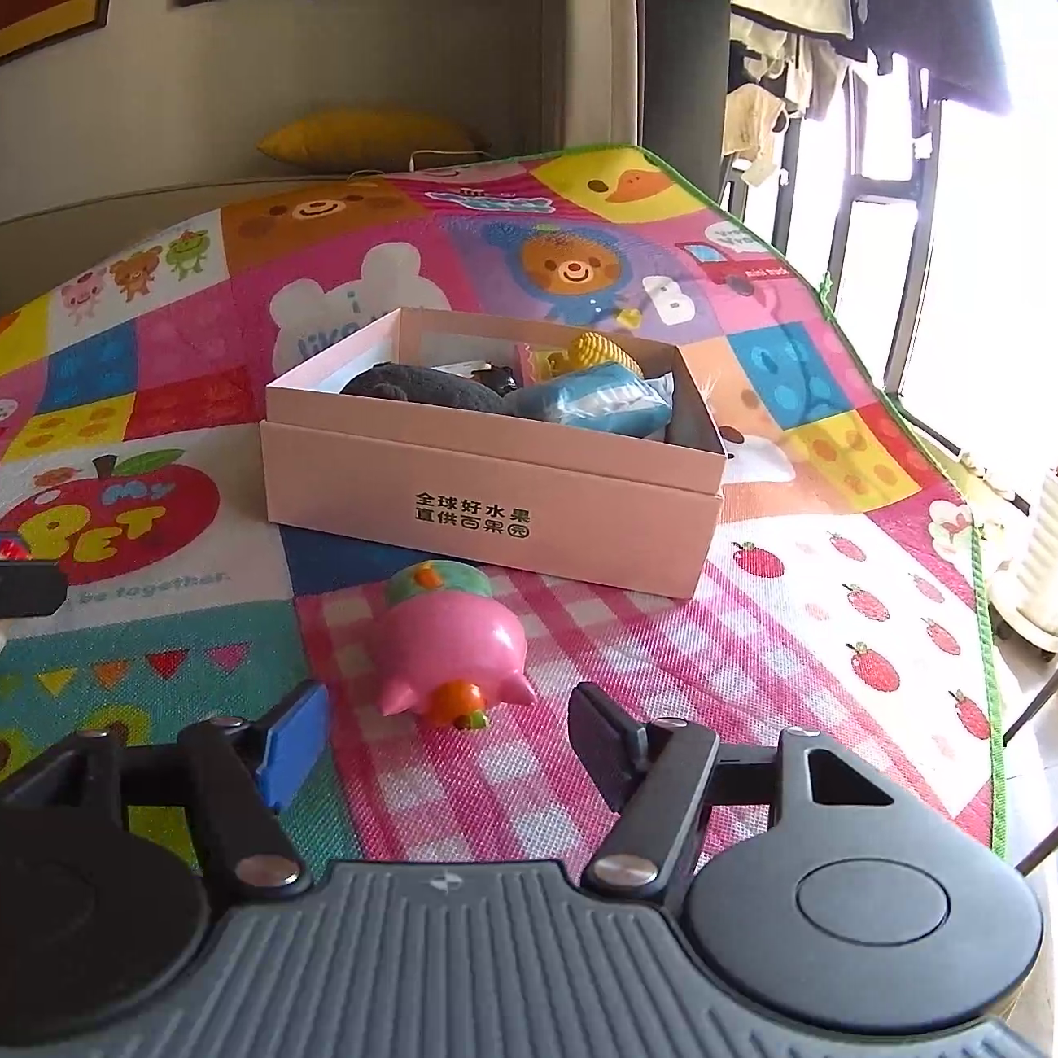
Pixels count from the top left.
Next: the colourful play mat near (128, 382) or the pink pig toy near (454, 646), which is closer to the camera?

The pink pig toy sits closer.

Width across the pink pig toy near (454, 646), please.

Approximately 4.7 cm.

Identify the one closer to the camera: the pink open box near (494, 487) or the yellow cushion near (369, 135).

The pink open box is nearer the lens.

